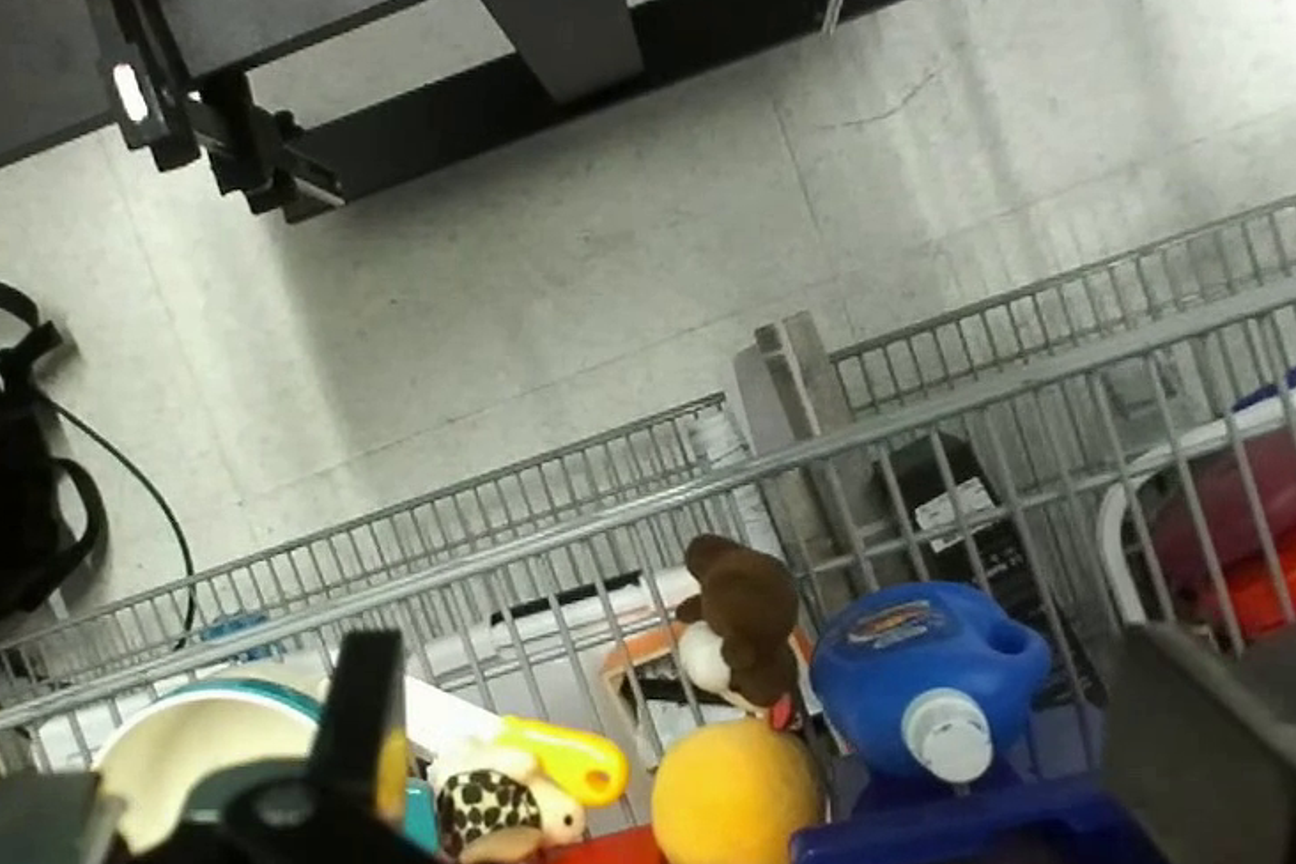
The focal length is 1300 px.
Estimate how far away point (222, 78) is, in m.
0.505
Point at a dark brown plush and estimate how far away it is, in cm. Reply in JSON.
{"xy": [749, 608], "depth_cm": 47.2}
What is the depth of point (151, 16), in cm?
45.8
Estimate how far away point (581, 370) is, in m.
1.218
